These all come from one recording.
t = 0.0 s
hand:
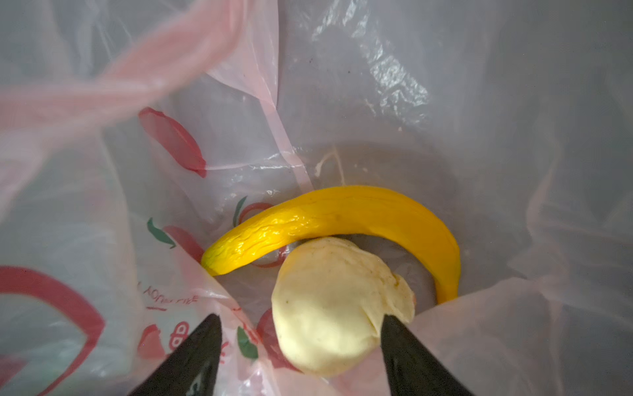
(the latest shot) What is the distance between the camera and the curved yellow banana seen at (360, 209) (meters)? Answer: 0.135 m
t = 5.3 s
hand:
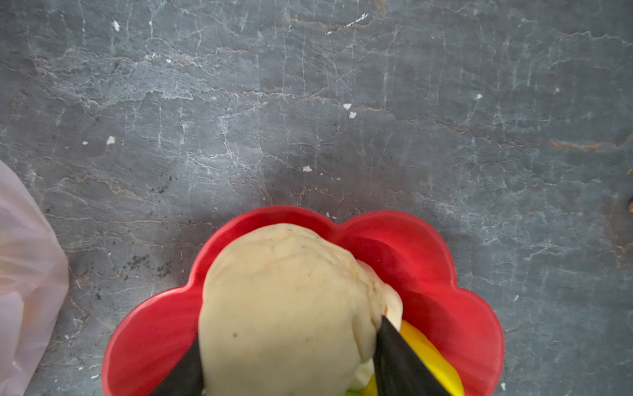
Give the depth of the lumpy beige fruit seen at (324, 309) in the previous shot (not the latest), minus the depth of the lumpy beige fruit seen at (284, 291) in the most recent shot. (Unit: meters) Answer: 0.046 m
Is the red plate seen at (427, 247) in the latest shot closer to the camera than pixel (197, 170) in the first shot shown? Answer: Yep
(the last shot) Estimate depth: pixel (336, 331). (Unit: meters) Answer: 0.071 m
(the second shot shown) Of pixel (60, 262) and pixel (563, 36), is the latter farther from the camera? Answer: Yep
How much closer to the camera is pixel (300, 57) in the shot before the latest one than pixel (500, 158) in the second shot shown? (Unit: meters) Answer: 0.036 m
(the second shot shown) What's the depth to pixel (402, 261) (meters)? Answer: 0.155 m
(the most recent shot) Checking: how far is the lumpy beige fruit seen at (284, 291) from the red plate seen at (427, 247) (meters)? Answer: 0.105 m
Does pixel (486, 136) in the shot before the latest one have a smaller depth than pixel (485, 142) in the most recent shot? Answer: Yep
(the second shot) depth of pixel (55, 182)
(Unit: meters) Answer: 0.150 m
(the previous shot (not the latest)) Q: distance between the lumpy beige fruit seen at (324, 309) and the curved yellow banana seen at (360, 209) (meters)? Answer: 0.056 m
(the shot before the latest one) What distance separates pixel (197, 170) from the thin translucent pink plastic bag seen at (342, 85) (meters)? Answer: 0.124 m
